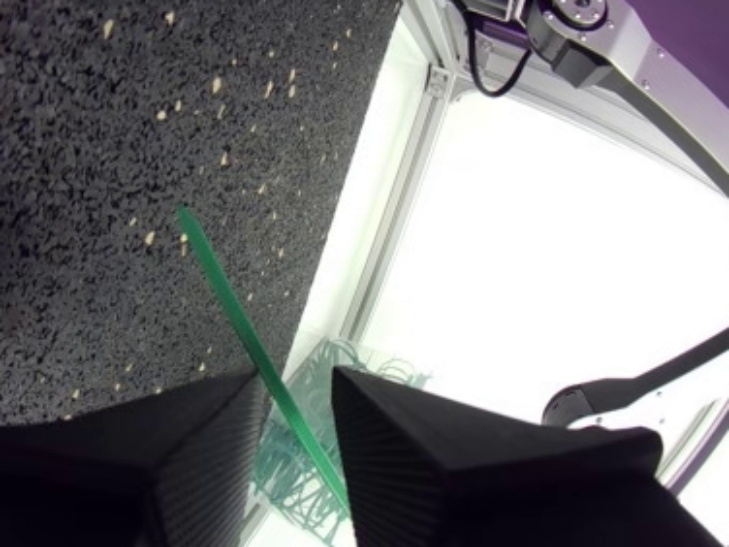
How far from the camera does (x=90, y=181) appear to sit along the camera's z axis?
0.097 m

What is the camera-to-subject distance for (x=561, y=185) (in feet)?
2.148

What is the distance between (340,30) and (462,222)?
1.751 feet

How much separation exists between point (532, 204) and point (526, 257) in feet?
0.285

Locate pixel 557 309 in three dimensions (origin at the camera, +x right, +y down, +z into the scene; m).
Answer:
(0.335, 0.063, 0.711)

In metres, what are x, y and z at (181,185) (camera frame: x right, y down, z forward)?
(-0.062, -0.030, 0.139)

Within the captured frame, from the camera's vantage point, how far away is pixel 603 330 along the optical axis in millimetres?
698

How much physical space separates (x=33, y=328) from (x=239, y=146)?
0.106m

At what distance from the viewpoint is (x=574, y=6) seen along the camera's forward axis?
0.230 metres

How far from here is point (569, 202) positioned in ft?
2.161

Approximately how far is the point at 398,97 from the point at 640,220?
0.467 m

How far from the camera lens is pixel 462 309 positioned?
0.754 meters

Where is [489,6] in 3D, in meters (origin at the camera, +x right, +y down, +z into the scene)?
(0.098, -0.192, 0.272)

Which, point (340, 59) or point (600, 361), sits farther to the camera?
point (600, 361)

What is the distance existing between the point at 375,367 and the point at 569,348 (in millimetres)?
379

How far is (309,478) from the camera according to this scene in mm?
440

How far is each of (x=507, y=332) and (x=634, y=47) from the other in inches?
22.40

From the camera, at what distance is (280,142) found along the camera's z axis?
20.2cm

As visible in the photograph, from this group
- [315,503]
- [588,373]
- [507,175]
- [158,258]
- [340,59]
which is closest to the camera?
[158,258]

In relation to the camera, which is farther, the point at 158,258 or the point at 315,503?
the point at 315,503

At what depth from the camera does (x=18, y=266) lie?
0.082 metres

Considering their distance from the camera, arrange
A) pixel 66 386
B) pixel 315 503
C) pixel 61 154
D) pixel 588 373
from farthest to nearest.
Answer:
pixel 588 373, pixel 315 503, pixel 66 386, pixel 61 154
